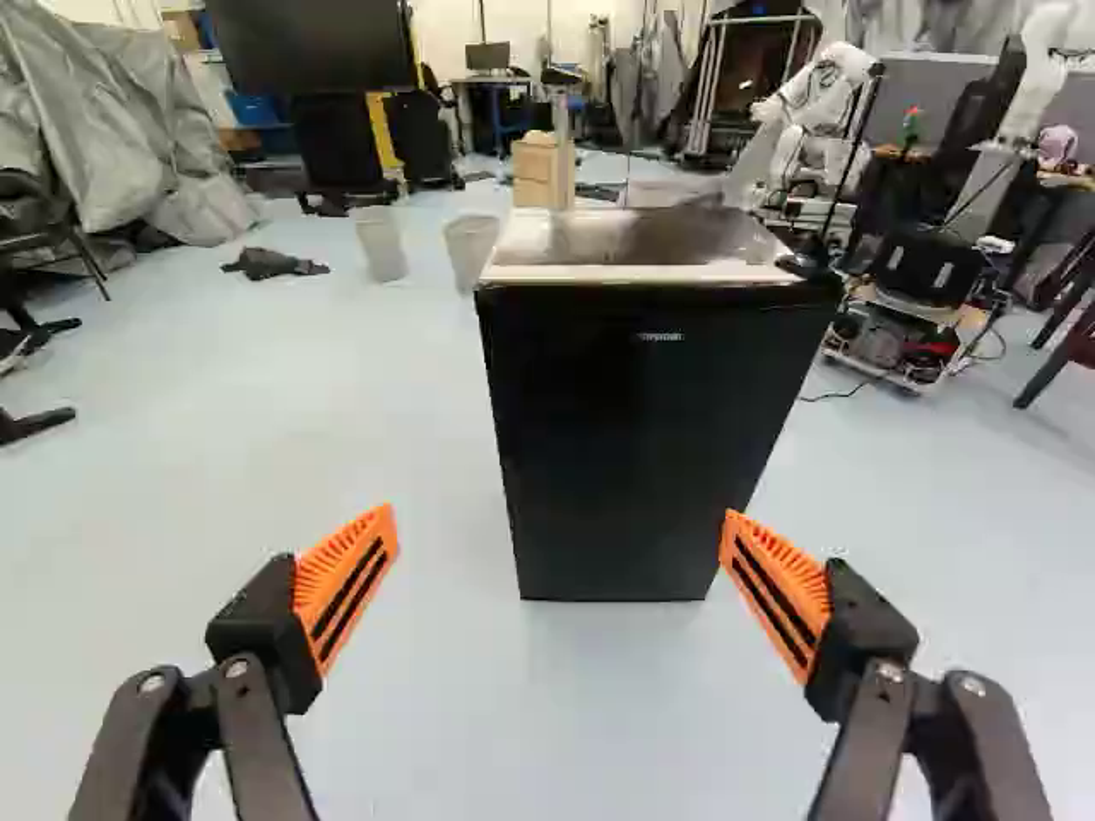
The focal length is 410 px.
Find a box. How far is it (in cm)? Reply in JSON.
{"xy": [541, 173], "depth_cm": 338.5}
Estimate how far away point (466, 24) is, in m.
5.74
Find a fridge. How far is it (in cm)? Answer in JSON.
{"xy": [633, 445], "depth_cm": 66.5}
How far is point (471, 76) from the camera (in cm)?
569.2
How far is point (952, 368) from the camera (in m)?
1.49
